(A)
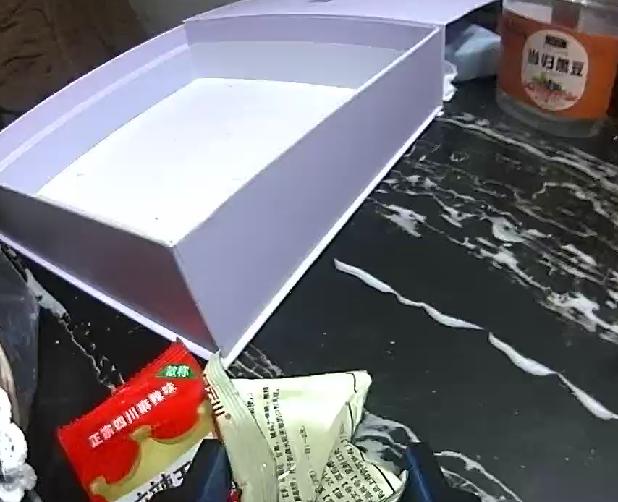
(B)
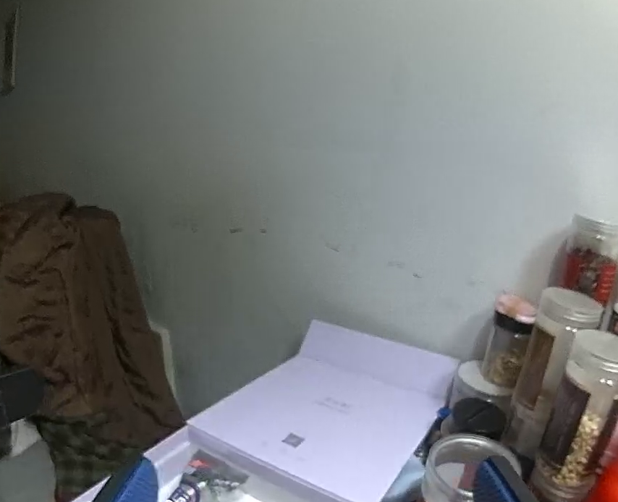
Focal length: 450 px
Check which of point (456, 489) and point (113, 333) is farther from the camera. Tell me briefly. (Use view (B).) Point (113, 333), by depth.
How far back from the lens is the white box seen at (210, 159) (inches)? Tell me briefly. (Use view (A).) Roughly 10.2 inches from the viewpoint.
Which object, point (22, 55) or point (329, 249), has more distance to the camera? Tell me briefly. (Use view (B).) Looks like point (22, 55).
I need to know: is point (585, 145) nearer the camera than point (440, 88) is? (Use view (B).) Yes.
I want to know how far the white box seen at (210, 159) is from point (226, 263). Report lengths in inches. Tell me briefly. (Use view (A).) They're about 5.4 inches apart.
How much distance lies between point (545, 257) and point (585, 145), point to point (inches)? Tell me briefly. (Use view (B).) 5.4 inches or so.
